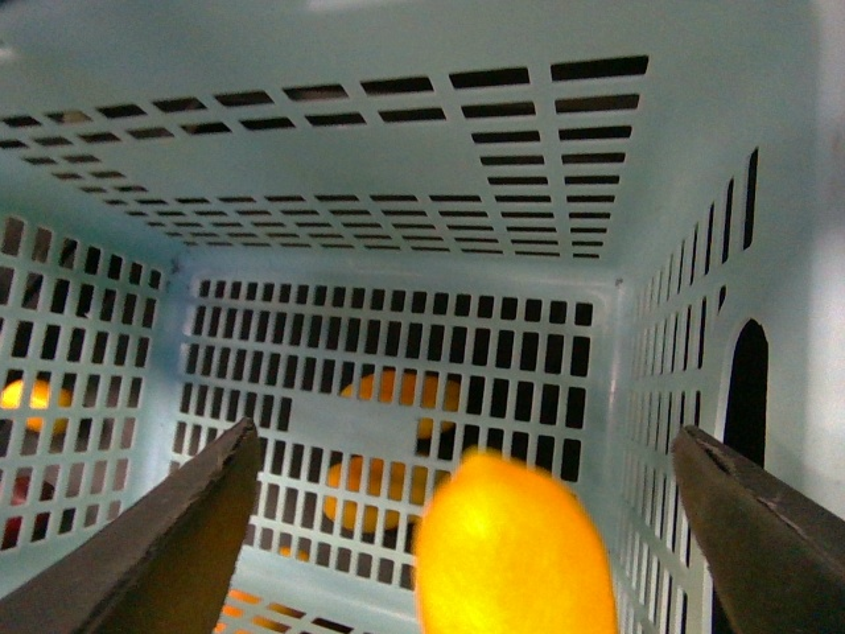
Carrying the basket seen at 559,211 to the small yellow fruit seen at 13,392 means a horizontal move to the left in the frame.
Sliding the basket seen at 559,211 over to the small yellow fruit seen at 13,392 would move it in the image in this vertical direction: down.
